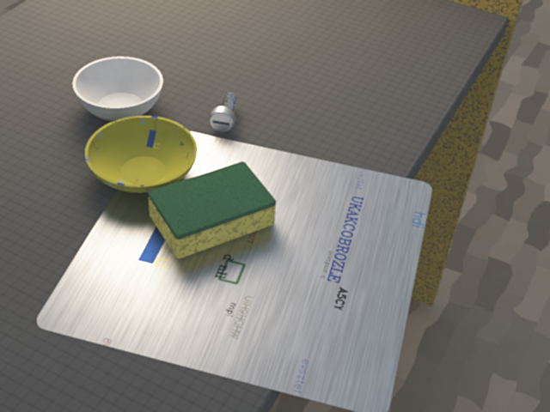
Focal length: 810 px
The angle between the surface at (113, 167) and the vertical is 63°.
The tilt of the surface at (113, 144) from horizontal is 38°.
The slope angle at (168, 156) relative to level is 28°.
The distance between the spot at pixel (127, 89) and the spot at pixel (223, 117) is 14.3 cm.
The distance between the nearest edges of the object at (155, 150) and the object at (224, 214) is 0.5 cm.
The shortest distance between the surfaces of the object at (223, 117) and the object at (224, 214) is 8.9 cm.
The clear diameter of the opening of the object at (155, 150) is 11.7 cm.
